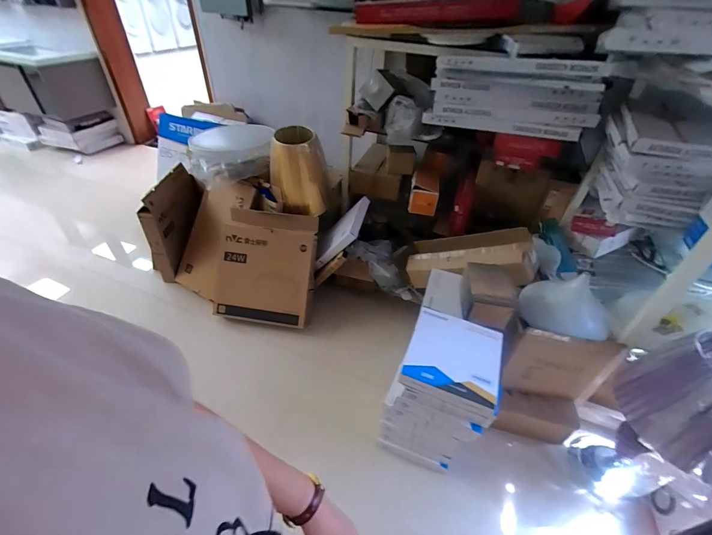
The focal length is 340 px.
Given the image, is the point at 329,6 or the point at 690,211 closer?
the point at 690,211

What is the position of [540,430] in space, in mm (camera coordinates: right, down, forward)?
(685, 607, 1253)

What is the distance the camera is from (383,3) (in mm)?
1211

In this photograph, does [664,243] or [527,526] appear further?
[664,243]

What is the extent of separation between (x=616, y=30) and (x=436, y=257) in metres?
0.891

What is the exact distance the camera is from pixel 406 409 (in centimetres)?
105.9

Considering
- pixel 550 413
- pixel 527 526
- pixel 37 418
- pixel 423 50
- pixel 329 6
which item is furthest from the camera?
pixel 329 6

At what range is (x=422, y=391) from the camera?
95.7cm

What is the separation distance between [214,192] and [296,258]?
52.4 cm

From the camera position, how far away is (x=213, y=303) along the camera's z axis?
1650 mm

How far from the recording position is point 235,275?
1.590m

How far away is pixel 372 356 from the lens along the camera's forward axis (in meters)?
1.530

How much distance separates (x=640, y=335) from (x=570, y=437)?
517mm

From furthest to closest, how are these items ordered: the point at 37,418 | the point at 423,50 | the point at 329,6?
the point at 329,6 > the point at 423,50 > the point at 37,418

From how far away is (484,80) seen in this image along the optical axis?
1221 mm

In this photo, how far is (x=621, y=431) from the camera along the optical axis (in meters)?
1.129

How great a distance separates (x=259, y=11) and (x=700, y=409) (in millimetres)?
2171

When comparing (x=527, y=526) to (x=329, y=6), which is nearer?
(x=527, y=526)

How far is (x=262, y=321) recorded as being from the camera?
159.1 cm

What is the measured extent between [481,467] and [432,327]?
57.8 centimetres

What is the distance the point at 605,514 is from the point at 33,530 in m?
1.578

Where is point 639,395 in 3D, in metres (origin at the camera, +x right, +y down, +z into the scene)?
(0.788, 0.355, 0.936)

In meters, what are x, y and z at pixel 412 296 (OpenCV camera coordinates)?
(0.283, 0.145, 1.677)
